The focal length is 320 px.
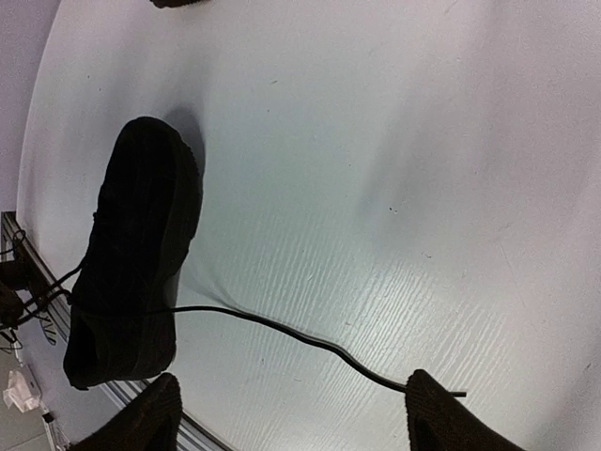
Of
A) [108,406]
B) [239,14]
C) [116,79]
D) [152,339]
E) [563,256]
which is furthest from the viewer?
[108,406]

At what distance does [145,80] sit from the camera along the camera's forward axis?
31.2cm

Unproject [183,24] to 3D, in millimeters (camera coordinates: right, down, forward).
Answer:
(-116, -212, 282)

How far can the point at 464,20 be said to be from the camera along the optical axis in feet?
0.567

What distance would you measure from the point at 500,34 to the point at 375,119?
114 millimetres

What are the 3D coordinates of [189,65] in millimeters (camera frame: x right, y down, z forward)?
(-103, -158, 281)

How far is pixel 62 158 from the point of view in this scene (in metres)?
0.416

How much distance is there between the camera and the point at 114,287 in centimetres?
24.0

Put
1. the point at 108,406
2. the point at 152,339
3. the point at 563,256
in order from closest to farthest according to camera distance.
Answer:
the point at 563,256, the point at 152,339, the point at 108,406

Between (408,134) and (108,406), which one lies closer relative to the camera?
(408,134)

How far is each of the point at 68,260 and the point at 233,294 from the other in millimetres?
341

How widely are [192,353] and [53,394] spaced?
0.602 m

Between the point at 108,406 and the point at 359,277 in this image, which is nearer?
the point at 359,277

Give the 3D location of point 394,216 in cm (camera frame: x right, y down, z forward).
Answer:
(6.8, -0.6, 21.2)

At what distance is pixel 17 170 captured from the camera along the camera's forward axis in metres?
0.544

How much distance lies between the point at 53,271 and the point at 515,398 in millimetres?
665

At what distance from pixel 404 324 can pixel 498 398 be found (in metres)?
0.098

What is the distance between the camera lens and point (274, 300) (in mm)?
260

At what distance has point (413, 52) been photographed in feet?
0.632

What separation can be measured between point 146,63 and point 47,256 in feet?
1.332

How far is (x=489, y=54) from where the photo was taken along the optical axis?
0.555 feet

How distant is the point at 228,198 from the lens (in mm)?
271

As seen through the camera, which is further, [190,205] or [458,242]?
[190,205]
